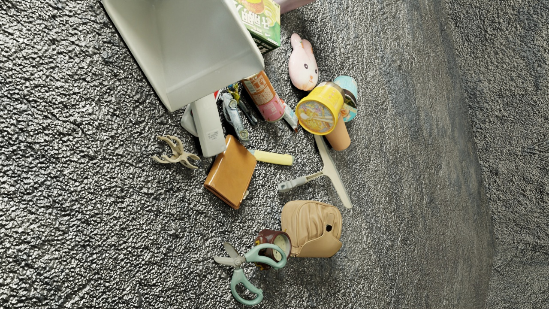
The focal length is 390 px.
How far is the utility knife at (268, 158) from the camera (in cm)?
97.9
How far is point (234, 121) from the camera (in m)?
0.842
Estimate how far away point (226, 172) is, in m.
0.843
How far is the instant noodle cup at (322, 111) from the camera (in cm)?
108.7
